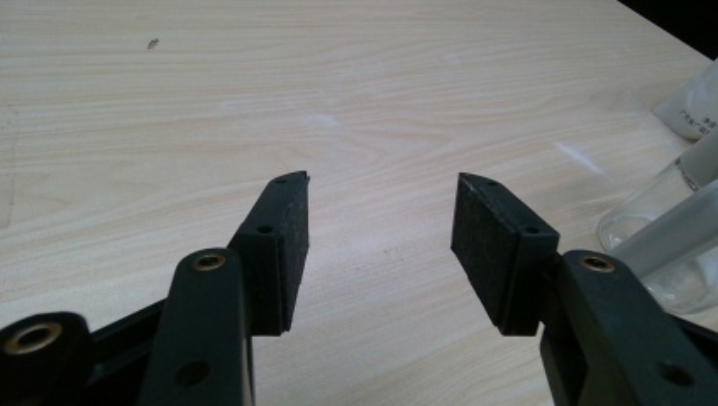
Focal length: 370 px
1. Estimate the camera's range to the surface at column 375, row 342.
Roughly 17.1 cm.
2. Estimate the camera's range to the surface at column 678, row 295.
Roughly 22.3 cm.
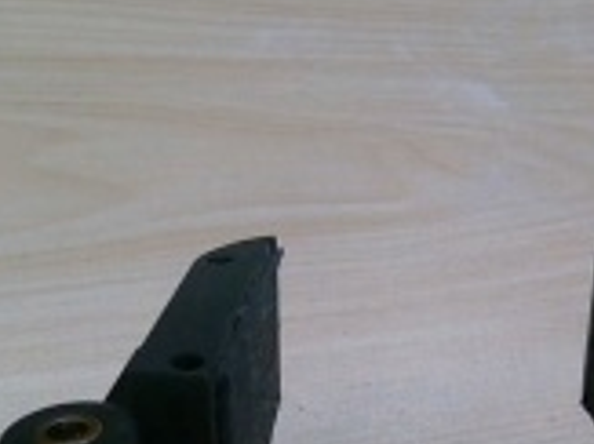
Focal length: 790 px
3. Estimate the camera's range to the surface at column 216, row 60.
Roughly 24.3 cm.
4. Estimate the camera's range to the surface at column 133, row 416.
Roughly 7.8 cm.
